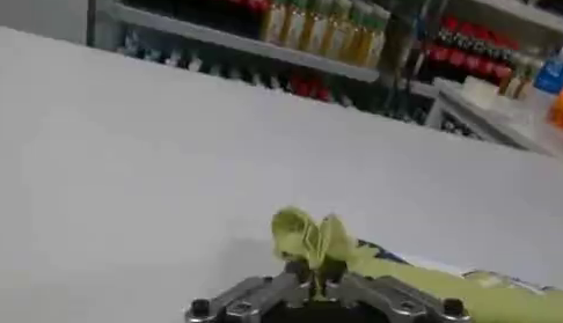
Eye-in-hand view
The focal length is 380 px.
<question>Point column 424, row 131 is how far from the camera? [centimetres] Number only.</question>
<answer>62.9</answer>
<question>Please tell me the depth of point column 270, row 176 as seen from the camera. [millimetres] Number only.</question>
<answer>367</answer>
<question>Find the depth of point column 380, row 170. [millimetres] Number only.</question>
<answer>449</answer>
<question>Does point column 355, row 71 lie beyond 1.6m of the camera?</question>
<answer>No</answer>
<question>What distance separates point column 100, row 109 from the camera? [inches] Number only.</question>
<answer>15.1</answer>
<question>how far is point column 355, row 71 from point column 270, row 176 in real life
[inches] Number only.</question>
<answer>40.5</answer>
